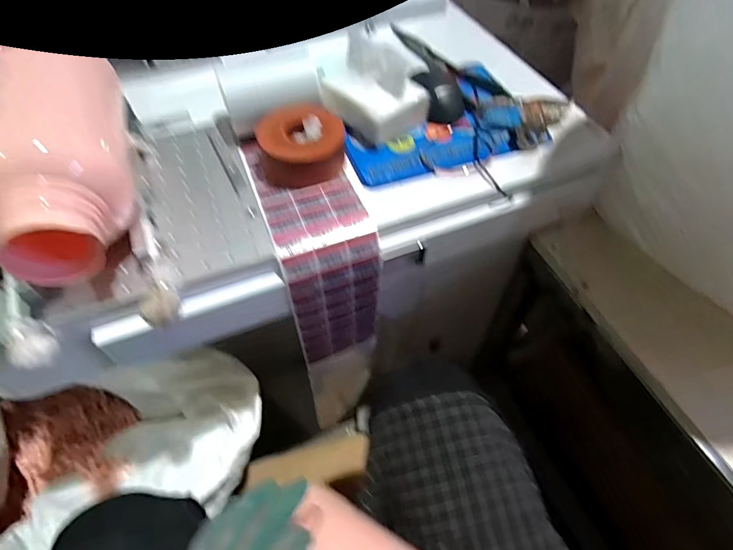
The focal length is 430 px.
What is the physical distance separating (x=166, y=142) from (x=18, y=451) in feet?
2.261

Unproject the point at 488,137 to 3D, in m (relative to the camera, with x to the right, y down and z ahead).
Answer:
(0.154, -0.174, 0.543)

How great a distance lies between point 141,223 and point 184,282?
0.070 meters

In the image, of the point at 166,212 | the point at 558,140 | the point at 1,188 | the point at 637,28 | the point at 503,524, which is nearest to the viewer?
the point at 1,188

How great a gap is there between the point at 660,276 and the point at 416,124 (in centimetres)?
36.3

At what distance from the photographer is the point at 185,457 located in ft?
2.135

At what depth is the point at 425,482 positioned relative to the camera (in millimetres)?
389

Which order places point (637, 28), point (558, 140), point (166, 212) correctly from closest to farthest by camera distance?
point (166, 212), point (558, 140), point (637, 28)

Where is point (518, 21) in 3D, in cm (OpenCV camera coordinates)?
(38.6, -64.5, 109.5)

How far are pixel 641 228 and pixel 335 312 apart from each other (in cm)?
38.9

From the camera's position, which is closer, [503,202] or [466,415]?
[466,415]

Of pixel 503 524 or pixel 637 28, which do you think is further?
pixel 637 28

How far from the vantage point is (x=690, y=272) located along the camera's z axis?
48.6 centimetres

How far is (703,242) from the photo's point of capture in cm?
45.0

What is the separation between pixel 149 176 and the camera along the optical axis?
49.8cm

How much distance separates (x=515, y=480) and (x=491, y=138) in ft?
1.274

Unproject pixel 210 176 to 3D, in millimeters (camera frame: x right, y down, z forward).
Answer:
(-181, -114, 499)

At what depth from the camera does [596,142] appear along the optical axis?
0.552 meters

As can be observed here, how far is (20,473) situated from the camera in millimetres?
790

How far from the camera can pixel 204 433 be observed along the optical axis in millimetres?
663

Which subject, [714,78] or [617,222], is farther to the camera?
[617,222]

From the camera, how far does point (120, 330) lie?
0.430m

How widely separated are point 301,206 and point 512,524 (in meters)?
0.371
